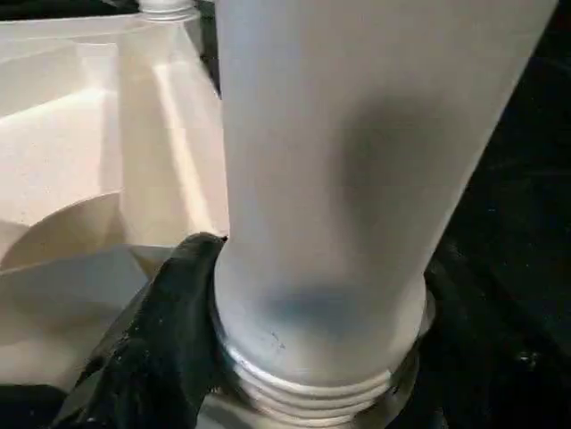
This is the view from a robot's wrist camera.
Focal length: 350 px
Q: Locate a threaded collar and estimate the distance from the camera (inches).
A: (312, 389), 3.0 in
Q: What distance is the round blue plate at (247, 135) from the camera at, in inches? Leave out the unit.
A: No round blue plate in view
